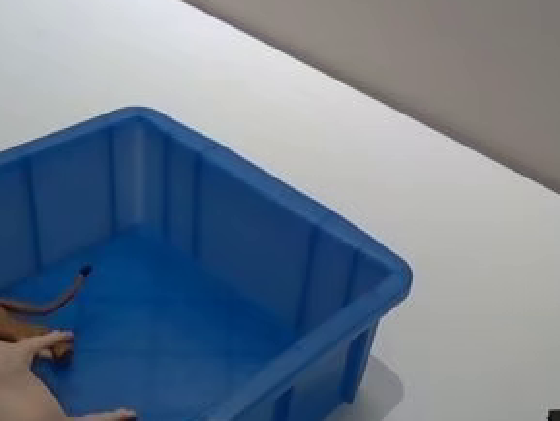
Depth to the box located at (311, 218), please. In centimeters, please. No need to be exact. Around 34 cm.
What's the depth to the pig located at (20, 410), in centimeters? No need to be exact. I'd say 29 cm.
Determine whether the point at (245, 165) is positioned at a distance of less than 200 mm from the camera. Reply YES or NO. NO
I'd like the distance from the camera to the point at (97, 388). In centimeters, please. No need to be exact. Looks like 34 cm.
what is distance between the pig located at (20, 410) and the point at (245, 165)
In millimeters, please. Best guess: 145 mm.
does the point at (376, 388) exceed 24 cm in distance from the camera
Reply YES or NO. YES
